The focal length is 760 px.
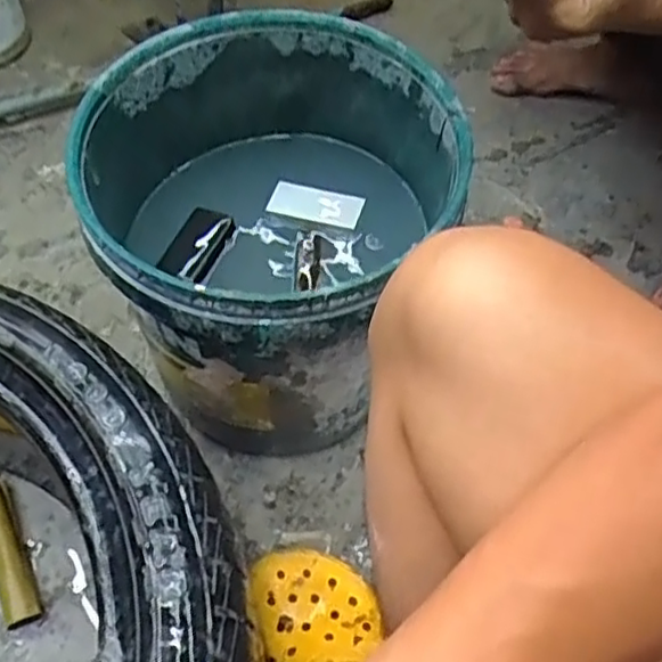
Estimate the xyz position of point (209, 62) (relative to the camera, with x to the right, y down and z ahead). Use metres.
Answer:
(-0.109, -0.240, 0.669)

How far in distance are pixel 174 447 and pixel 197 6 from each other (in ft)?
3.08

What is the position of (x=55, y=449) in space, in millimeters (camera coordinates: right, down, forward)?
(-192, 82, 527)

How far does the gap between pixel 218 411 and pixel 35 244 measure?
39.9 cm

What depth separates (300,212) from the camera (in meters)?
0.70

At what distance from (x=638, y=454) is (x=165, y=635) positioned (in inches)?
11.82

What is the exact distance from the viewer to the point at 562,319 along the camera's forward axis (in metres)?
0.34

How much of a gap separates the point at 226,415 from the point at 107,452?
0.19 meters

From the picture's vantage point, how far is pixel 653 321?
0.35 meters

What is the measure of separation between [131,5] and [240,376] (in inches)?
32.30

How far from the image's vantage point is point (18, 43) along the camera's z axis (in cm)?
111.6

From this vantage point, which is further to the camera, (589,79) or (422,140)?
(589,79)

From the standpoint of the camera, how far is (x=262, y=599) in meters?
0.65

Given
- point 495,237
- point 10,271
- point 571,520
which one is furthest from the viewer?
point 10,271

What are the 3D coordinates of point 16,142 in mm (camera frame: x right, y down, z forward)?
(-428, -256, 1021)

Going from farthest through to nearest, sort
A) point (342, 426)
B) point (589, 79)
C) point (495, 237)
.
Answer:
point (589, 79)
point (342, 426)
point (495, 237)

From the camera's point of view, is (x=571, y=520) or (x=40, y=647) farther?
(x=40, y=647)

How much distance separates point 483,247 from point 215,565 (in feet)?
0.89

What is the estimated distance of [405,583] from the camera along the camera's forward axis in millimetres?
406

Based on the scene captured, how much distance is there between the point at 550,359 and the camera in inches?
13.03

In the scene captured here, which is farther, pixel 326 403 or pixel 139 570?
pixel 326 403

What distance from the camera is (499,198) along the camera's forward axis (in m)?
1.00

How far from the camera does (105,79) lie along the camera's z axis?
59.7 cm
